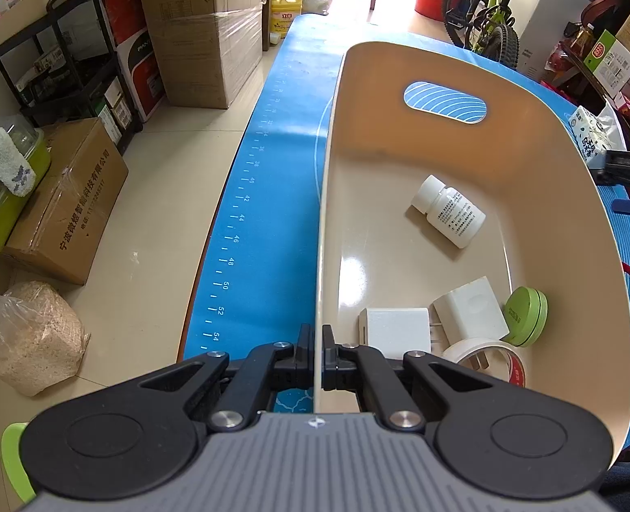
Please tell me whether the point at <325, 104> or the point at <395, 290> is farther from the camera. Return JSON.
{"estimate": "point at <325, 104>"}

How far apart are the point at <366, 173> and the point at <325, 104> in real space, point to point? Report lengths in millimetres. Return JSON.
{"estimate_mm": 113}

Quick one: depth of the point at <366, 173>? Report lengths in millimetres. Return JSON.
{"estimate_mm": 271}

What's the distance between the point at <497, 49> and the point at <251, 191>? Report lengths in millimetres. Return JSON.
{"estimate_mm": 815}

Now determine: the point at <82, 335> or the point at <158, 84>, which is farther from the camera? Return JSON.
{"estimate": "point at <158, 84>"}

Roughly how far is the point at <395, 290> from the point at <158, 84> in the actual scene? Report lengths in millimetres. Return JSON.
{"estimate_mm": 1085}

From where this photo was taken, how far away is the point at <251, 191>? Report lengths in millimetres. Return JSON.
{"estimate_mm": 264}

Estimate how far from the lens the point at <497, 49> is. Report lengths in millimetres. Return JSON.
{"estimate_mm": 575}

